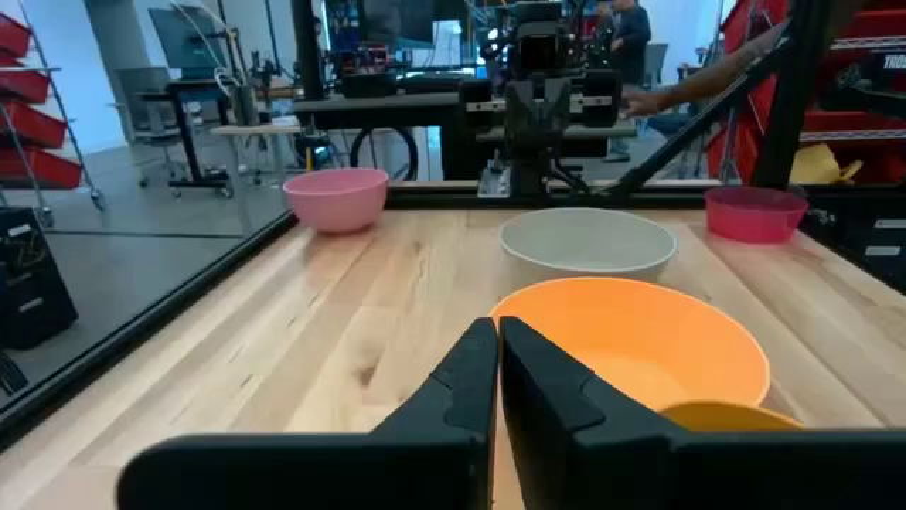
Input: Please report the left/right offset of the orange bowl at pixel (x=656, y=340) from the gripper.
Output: 0.140 m to the right
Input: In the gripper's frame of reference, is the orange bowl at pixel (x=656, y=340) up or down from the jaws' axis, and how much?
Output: 0.121 m down
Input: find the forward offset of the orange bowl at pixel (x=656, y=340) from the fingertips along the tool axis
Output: 0.209 m
